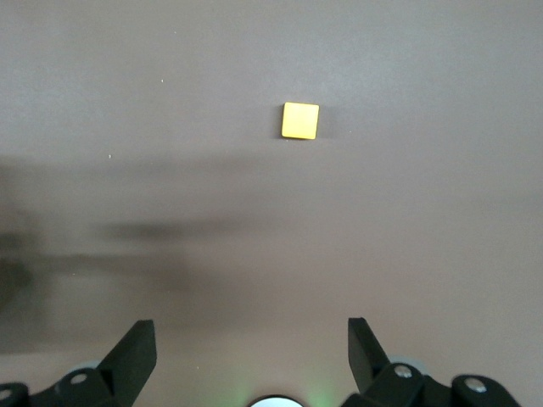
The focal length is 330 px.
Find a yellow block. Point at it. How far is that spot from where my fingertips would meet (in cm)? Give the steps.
Where the fingertips would meet: pixel (251, 324), depth ≈ 16.4 cm
Yellow block: pixel (300, 116), depth ≈ 49.8 cm
Forward = object depth − fingertip depth = 49.8 − 16.4 = 33.4 cm
Right of the fingertips ≈ 5.2 cm
Down from the fingertips ≈ -19.4 cm
Total distance = √(forward² + right² + down²) = √(33.4² + 5.2² + (-19.4)²) = 39.0 cm
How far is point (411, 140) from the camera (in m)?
0.539
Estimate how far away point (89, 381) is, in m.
0.102
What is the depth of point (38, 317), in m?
0.635
